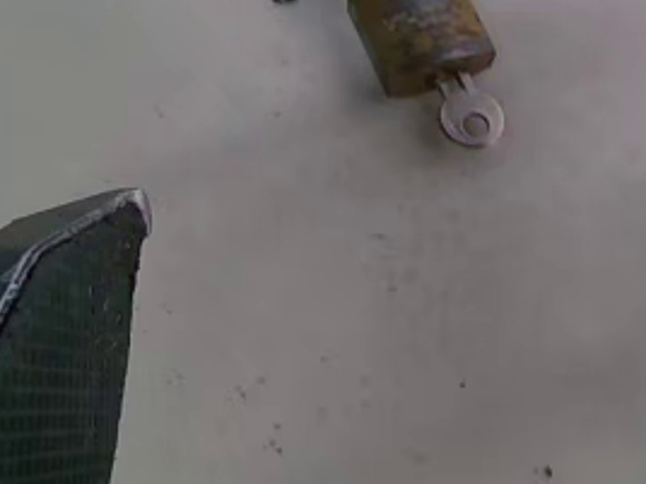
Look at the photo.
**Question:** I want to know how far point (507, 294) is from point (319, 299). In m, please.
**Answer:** 0.035

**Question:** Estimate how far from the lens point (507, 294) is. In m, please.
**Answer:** 0.176

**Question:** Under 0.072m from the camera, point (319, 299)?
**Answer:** no

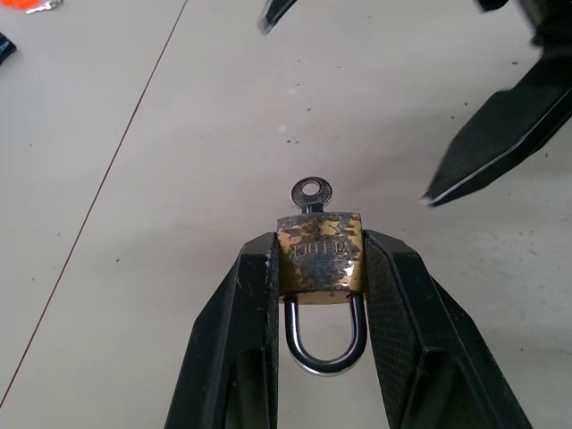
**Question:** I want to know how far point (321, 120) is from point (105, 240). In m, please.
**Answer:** 0.130

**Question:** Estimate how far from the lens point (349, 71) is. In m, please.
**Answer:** 0.221

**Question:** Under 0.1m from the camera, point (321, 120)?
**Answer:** no

